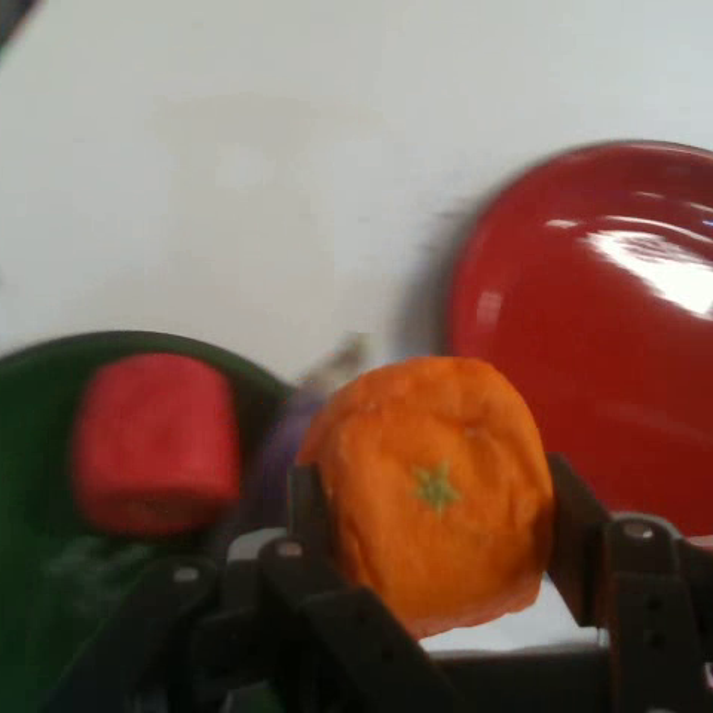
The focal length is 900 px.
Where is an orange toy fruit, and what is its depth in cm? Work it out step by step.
Pixel: (427, 449)
Opposite edges: (386, 367), (488, 620)
Size in pixels = sqrt((488 - 386)**2 + (620 - 367)**2) = 273 px
Real size ~ 5.3 cm
Depth = focal length * real size / size in pixels = 900 * 5.3 / 273 = 17.5 cm
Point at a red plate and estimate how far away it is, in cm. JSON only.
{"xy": [597, 275], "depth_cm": 48.0}
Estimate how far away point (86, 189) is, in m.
0.468
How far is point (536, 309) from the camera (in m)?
0.467
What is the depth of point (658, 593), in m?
0.116
